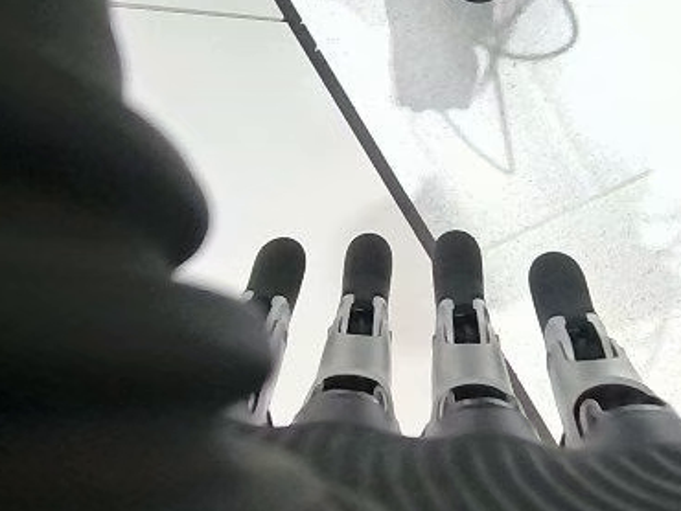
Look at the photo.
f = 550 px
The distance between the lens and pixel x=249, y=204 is 34.0 centimetres.
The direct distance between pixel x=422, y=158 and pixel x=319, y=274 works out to 27.7 centimetres.
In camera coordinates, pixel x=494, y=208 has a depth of 58.6 centimetres.
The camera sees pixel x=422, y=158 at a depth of 59.7 centimetres.
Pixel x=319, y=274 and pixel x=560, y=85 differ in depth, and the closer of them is pixel x=319, y=274.
